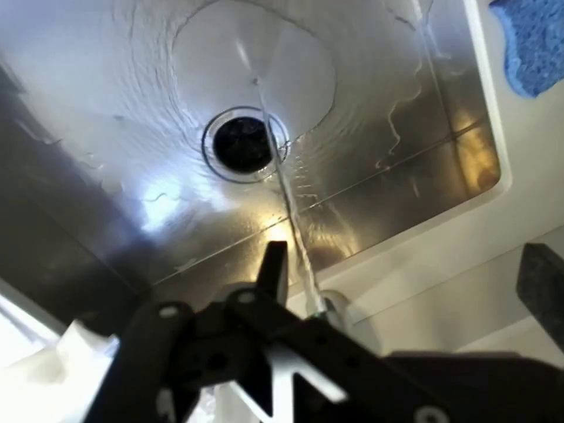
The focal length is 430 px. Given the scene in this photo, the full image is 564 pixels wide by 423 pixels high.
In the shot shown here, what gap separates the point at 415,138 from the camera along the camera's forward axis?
0.639 m

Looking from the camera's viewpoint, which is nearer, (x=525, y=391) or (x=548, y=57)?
(x=525, y=391)

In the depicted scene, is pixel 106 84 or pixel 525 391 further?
pixel 106 84

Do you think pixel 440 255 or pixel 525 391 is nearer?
pixel 525 391

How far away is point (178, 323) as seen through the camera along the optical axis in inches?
4.18

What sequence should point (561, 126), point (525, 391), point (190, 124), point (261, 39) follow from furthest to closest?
1. point (190, 124)
2. point (261, 39)
3. point (561, 126)
4. point (525, 391)

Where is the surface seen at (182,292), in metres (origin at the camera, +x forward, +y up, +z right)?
(0.679, -0.124, -0.151)

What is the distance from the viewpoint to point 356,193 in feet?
2.219

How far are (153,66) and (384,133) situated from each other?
0.327 metres

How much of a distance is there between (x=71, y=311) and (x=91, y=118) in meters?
0.245

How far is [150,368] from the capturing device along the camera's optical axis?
0.091 metres

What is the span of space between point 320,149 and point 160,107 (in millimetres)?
226

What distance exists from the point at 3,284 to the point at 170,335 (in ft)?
1.592

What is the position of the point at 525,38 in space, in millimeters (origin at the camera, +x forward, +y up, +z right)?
(386, 163, 228)

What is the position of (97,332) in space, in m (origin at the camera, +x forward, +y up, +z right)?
(0.592, -0.159, -0.241)

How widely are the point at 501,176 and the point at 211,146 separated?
0.386 metres

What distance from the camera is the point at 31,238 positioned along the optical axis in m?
0.578

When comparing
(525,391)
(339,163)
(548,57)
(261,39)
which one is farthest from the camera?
(339,163)

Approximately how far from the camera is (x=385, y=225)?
27.29 inches

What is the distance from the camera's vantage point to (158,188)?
2.091 feet

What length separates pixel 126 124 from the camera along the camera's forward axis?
58.3 centimetres

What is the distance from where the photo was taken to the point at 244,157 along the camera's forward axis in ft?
2.069

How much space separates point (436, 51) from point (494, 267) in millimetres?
300
